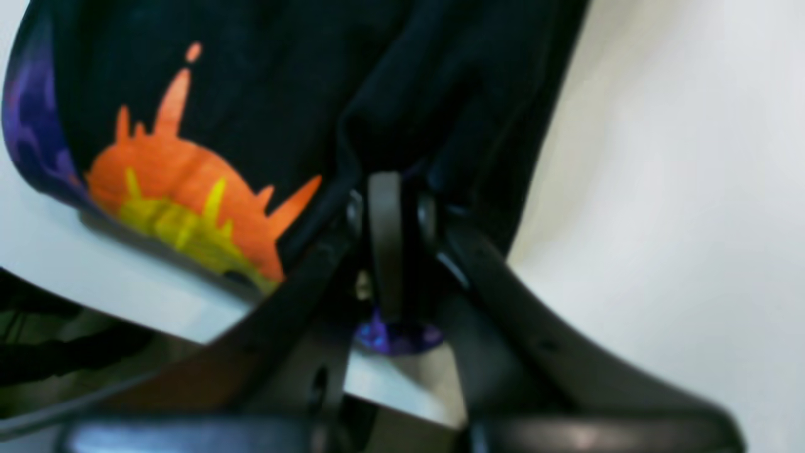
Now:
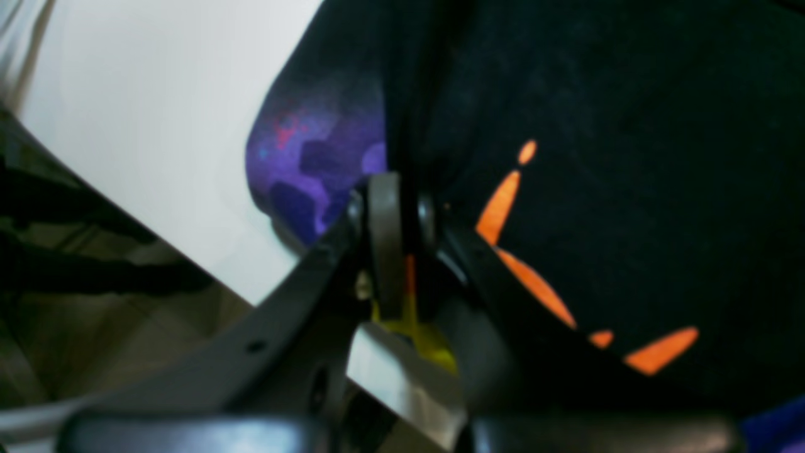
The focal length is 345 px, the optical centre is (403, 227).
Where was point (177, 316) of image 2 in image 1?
[128, 381]
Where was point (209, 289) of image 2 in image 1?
[151, 344]
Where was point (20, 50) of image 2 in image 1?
out of view
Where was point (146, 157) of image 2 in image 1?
out of view
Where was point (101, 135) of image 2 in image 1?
out of view
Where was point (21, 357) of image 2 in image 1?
out of view
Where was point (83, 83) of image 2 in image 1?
out of view
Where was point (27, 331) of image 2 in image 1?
out of view
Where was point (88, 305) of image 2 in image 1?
[28, 400]
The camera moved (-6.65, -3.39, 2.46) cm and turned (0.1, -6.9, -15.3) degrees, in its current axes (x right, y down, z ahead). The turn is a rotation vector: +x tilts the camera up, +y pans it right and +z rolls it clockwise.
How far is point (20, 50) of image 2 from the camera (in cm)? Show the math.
Same point in image 1: out of view, so can't triangulate
Depth: about 22.5 cm
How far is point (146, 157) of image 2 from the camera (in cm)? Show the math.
Same point in image 1: out of view, so can't triangulate
Depth: about 18.4 cm
